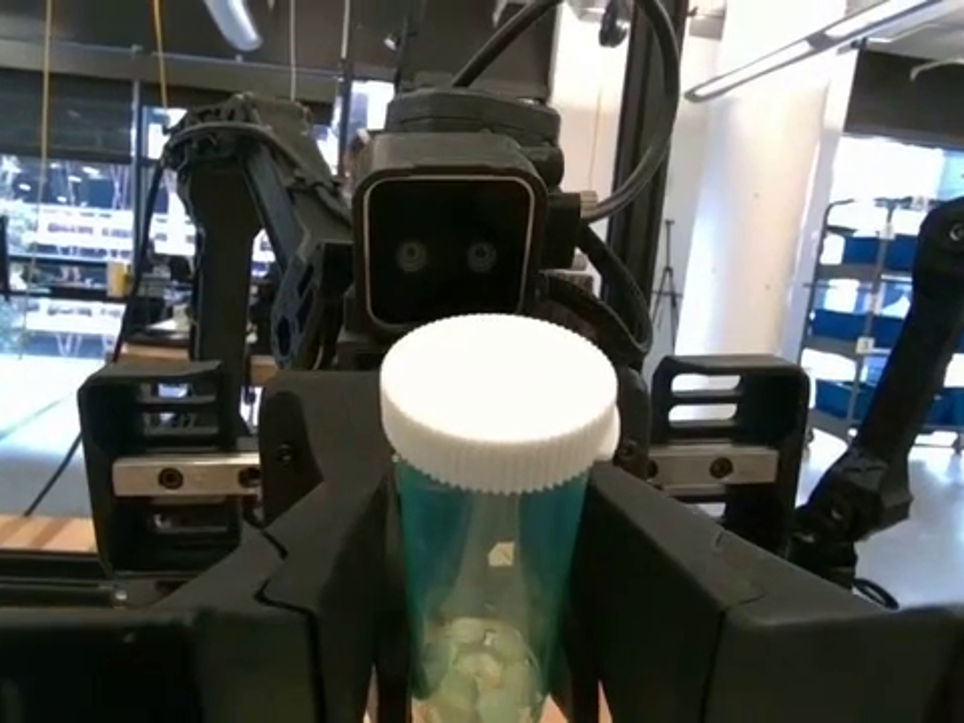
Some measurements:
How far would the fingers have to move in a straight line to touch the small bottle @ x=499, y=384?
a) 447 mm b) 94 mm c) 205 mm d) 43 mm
d
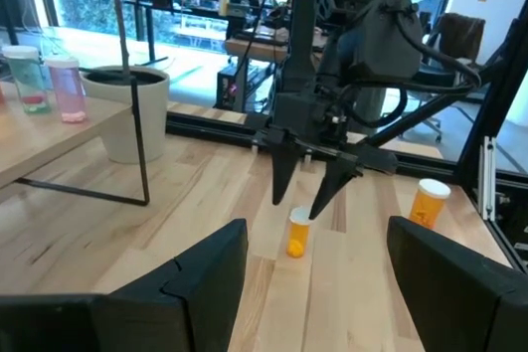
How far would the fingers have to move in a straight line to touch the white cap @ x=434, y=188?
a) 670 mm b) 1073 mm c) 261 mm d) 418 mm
d
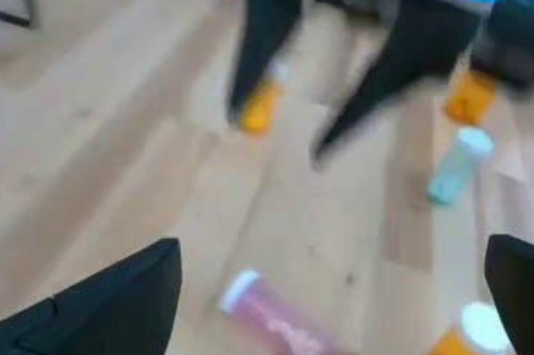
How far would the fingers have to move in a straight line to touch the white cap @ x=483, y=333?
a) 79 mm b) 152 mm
b
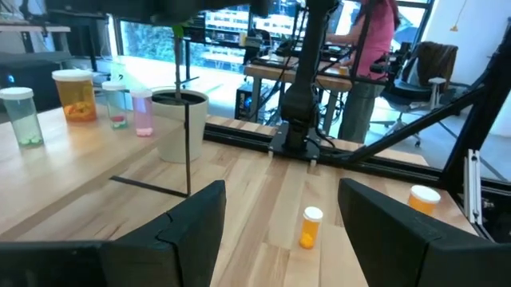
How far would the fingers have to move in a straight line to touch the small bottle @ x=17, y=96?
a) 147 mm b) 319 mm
b
